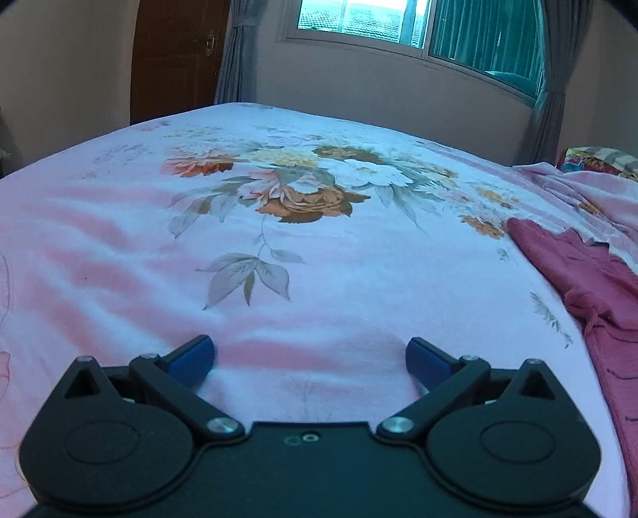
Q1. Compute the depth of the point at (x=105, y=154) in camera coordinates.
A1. The point at (x=105, y=154) appears at a camera distance of 34.6 cm.

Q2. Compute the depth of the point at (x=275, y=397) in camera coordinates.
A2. The point at (x=275, y=397) appears at a camera distance of 11.1 cm.

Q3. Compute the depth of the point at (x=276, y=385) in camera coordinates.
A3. The point at (x=276, y=385) appears at a camera distance of 11.6 cm.

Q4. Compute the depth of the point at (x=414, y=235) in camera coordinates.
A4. The point at (x=414, y=235) appears at a camera distance of 24.9 cm.

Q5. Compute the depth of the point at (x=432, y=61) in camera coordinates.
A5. The point at (x=432, y=61) appears at a camera distance of 128.0 cm.

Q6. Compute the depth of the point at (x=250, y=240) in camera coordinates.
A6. The point at (x=250, y=240) appears at a camera distance of 20.5 cm.

